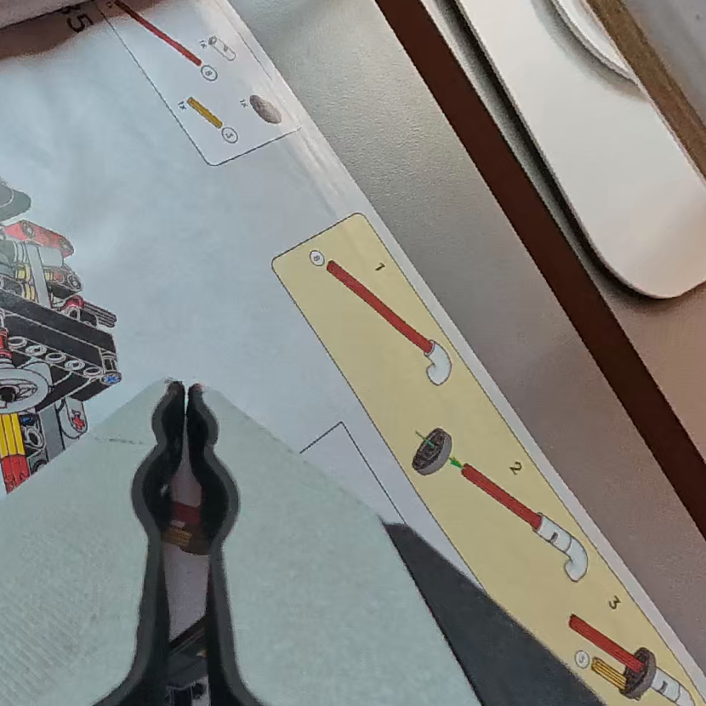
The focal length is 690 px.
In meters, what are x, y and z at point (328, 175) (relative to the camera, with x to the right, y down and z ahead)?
(-0.009, -0.047, 0.203)

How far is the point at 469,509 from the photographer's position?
0.188 meters

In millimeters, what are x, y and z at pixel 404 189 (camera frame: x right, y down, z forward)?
(12, -47, 224)

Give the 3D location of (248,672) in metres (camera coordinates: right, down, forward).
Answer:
(-0.011, 0.034, 0.069)

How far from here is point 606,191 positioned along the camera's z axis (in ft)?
0.899

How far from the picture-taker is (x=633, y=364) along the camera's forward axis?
0.254m

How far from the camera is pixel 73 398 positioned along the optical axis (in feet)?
0.450

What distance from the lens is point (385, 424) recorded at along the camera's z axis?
183 mm

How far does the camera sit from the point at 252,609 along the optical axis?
0.078m

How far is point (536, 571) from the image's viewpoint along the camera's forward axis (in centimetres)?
19.4

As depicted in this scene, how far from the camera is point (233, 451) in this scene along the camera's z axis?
0.109m

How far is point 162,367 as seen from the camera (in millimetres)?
152
